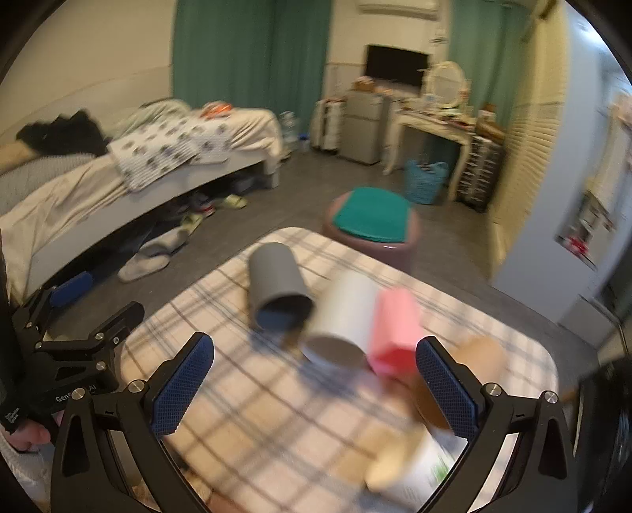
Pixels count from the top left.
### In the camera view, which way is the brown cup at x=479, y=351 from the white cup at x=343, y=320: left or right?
Right

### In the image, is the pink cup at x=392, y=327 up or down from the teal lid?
Down

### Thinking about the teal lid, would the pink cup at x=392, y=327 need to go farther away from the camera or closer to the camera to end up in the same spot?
Farther

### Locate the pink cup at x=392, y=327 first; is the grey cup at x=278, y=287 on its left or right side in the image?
Left

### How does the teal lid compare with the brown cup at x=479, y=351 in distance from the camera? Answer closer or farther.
Farther

